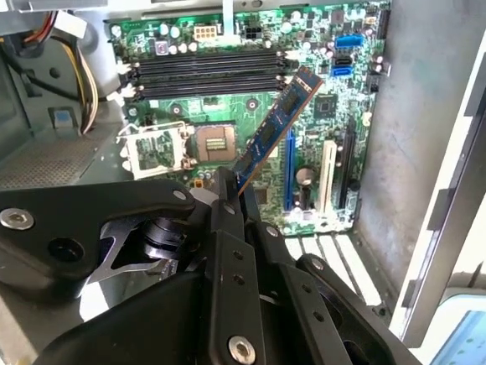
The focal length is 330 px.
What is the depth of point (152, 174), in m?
0.344
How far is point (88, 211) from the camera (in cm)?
8.3
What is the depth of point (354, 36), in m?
0.288
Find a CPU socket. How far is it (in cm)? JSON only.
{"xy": [210, 144], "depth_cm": 34.6}
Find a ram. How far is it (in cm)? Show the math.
Position in the image: (277, 124)
Endpoints: (237, 176), (313, 72)
Span in pixels = √((313 − 237)² + (176 − 72)²) = 129 px
Real span ≈ 5.4 cm
Distance from the camera = focal length × real span / span in pixels = 330 × 5.4 / 129 = 13.8 cm
